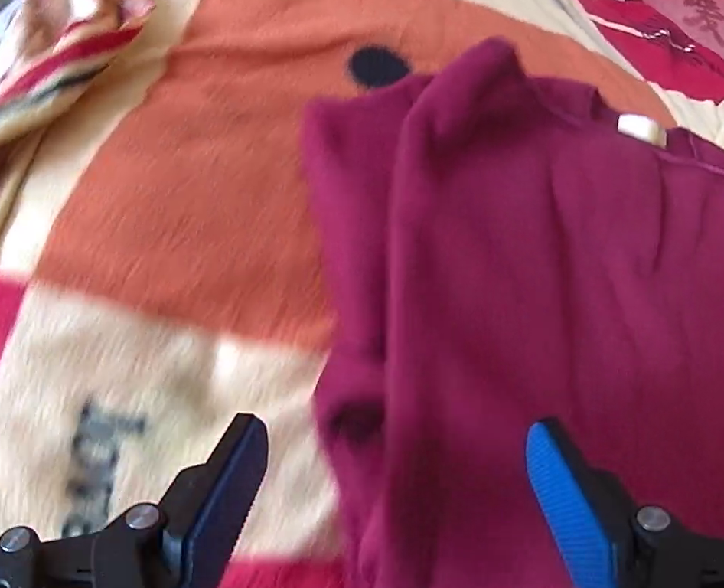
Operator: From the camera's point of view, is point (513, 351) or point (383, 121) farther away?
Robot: For point (383, 121) versus point (513, 351), the deeper object is point (383, 121).
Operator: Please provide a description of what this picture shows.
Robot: Two black gripper fingers with blue pads are positioned over a partly folded maroon garment, which lies on a patterned blanket of cream, orange and red.
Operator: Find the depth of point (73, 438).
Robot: The range from the camera to point (73, 438) is 0.133m.
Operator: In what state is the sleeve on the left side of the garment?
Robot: Folded inward over the body
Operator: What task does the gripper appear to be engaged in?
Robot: The gripper appears to be folding or handling a garment laid out on a blanket.
